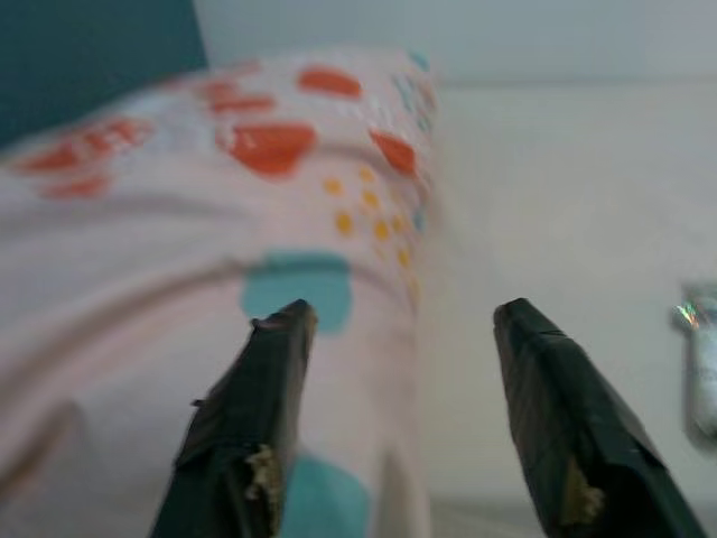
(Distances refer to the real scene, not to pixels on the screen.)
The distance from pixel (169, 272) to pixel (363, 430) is 3.9 in.
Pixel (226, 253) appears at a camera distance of 7.8 in.
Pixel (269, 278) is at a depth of 7.8 in.
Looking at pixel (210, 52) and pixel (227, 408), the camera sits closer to pixel (227, 408).
